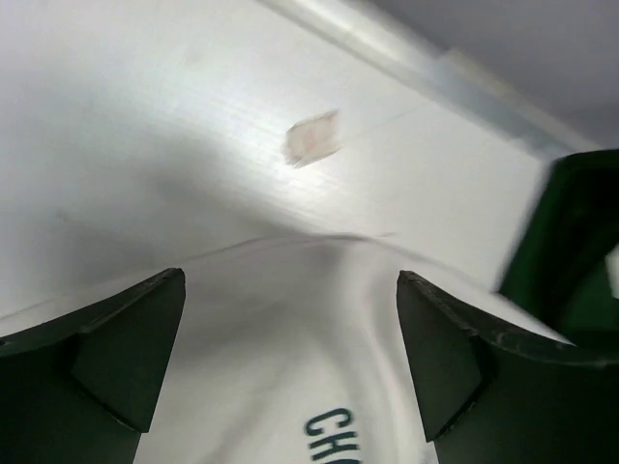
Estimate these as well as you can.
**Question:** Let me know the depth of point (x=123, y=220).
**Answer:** 17.6 cm

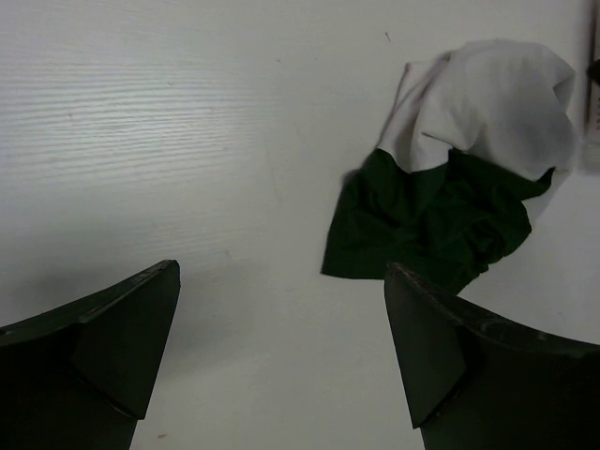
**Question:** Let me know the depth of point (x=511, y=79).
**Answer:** 34.0 cm

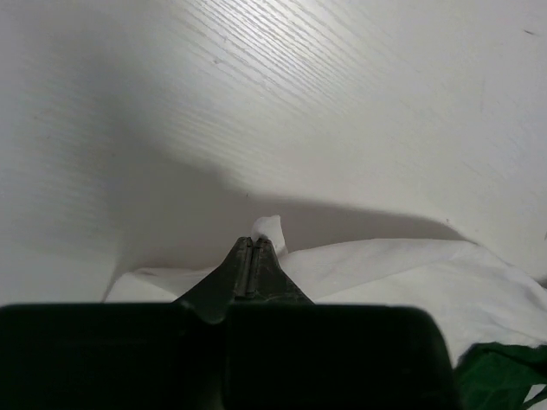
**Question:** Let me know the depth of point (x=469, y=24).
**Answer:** 18.7 cm

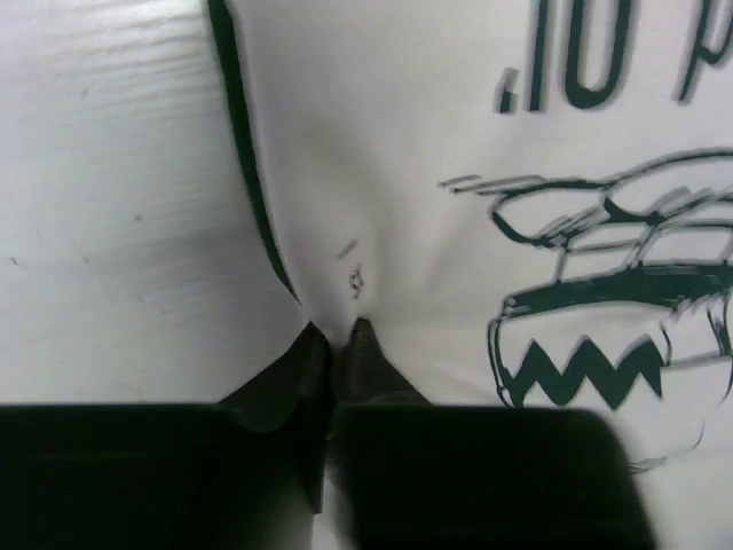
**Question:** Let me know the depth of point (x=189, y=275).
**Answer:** 13.9 cm

